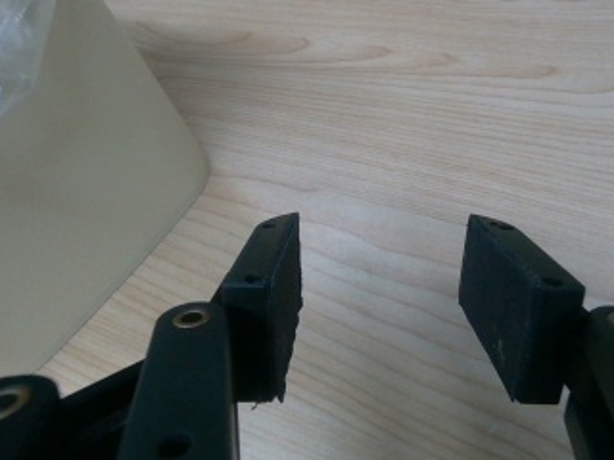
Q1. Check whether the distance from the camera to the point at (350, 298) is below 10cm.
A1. No

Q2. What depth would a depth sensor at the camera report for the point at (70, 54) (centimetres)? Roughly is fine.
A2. It's 14cm away.

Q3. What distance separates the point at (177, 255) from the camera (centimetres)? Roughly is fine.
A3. Close to 20cm.

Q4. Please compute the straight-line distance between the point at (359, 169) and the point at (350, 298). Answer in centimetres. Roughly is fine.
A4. Approximately 6cm.

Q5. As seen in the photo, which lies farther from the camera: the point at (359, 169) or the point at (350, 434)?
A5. The farther one is the point at (359, 169).

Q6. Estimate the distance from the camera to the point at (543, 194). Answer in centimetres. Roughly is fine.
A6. 16cm or so.

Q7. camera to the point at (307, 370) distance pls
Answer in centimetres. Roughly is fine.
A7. Estimated at 16cm.

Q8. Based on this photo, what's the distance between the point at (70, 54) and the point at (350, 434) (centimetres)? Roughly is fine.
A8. The distance is about 15cm.

